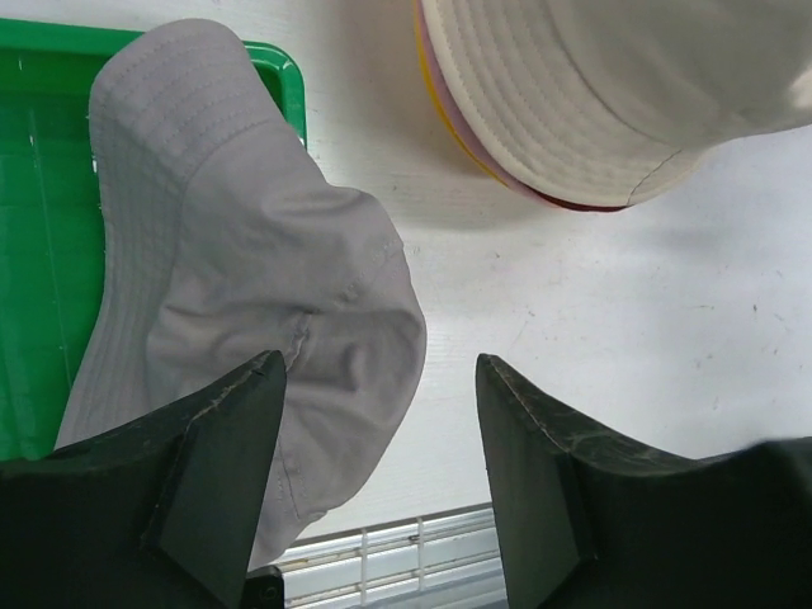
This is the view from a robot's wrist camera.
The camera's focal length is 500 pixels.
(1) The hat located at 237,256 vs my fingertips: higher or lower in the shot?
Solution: In the shot, the hat located at 237,256 appears higher than the fingertips.
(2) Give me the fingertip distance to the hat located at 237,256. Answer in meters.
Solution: About 0.087 meters straight-line.
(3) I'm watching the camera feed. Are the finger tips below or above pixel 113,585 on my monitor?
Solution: In the 2D image, the finger tips are above pixel 113,585.
